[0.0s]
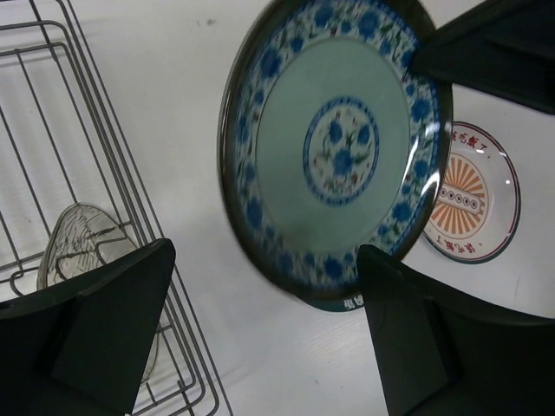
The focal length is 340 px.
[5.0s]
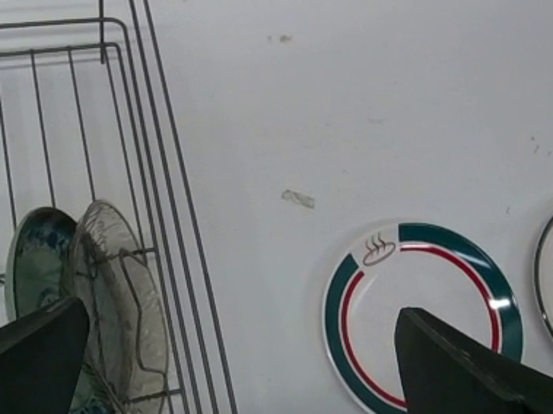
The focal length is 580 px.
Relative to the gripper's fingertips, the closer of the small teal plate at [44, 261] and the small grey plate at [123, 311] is the small teal plate.
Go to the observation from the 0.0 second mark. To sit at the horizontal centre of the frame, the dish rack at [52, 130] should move right.
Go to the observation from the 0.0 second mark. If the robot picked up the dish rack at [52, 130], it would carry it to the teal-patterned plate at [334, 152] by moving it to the right in the frame.
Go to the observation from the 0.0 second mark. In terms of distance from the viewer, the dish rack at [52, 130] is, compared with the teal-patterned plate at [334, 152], farther.
